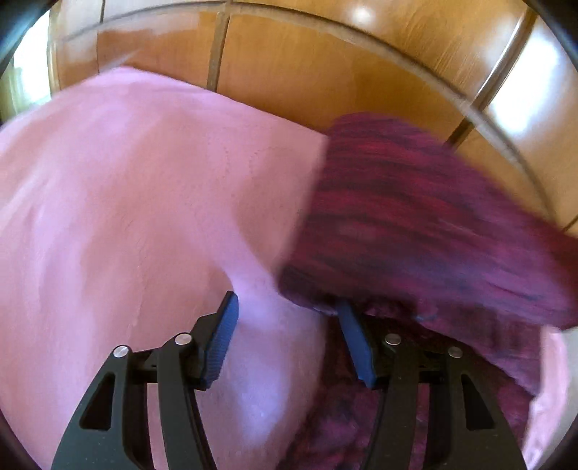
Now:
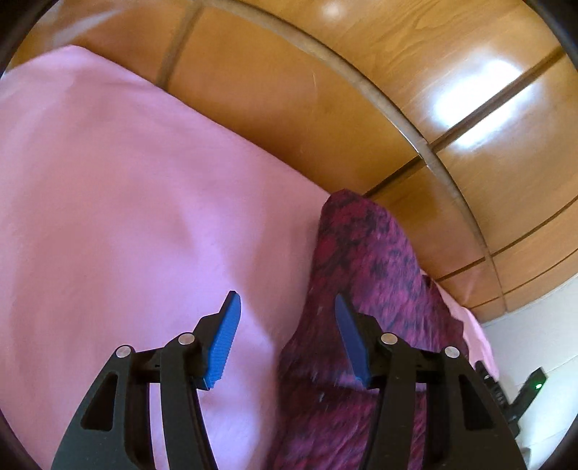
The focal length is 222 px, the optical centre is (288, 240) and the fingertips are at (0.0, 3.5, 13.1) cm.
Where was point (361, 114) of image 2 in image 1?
[398, 81]
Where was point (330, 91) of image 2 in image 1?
[363, 65]
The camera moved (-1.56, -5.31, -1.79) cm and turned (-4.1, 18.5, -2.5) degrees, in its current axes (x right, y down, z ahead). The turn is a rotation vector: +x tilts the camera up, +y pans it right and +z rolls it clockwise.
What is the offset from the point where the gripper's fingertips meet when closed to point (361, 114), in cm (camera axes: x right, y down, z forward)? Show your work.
Same point in image 1: (398, 81)
Lens distortion: too large to triangulate
Depth ≈ 25.9 cm
Right of the camera ≈ 10.1 cm
Down from the camera ≈ -17.4 cm
From the fingertips = (right, down, depth) - fingertips = (10.1, -17.4, 25.9) - (0.0, 3.5, 13.1) = (10.1, -20.9, 12.8) cm
If I closed now, would that point be between the fingertips? no
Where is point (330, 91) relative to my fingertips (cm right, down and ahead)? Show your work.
Same point in image 1: (363, 65)
Lens distortion: too large to triangulate
Depth ≈ 24.2 cm
Right of the camera ≈ 5.5 cm
Down from the camera ≈ -19.7 cm
From the fingertips = (right, down, depth) - fingertips = (5.5, -19.7, 24.2) - (0.0, 3.5, 13.1) = (5.5, -23.2, 11.1) cm
If I closed now, would that point be between the fingertips? no
